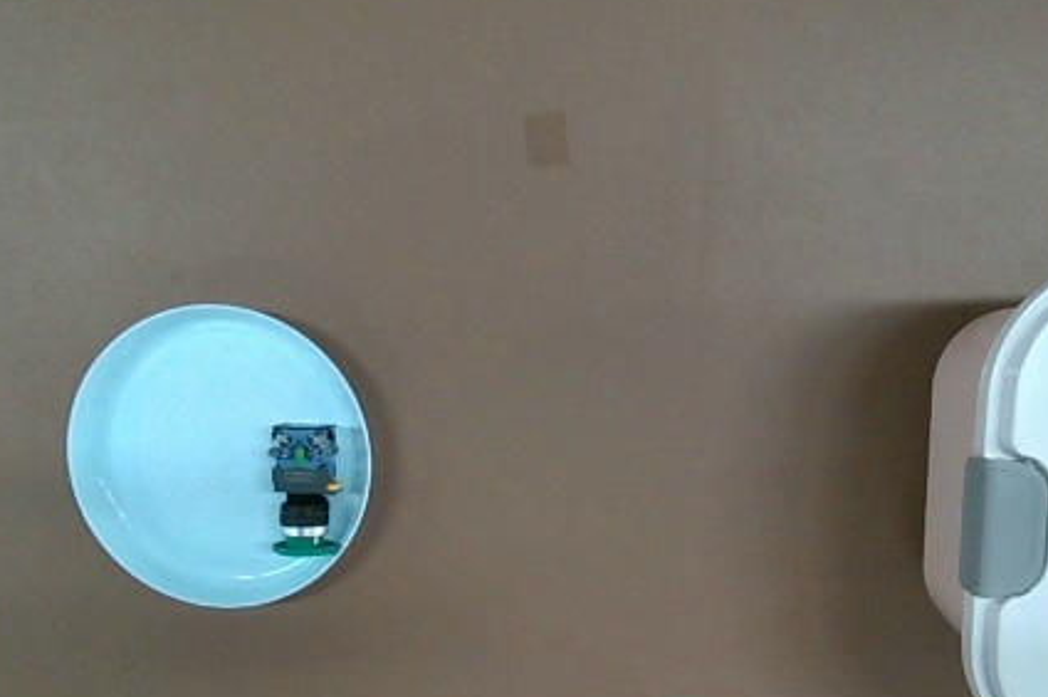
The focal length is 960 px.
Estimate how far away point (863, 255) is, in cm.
56.2
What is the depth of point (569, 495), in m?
0.592
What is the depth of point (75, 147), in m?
0.563
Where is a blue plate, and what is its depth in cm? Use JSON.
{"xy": [176, 404], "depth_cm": 58.7}
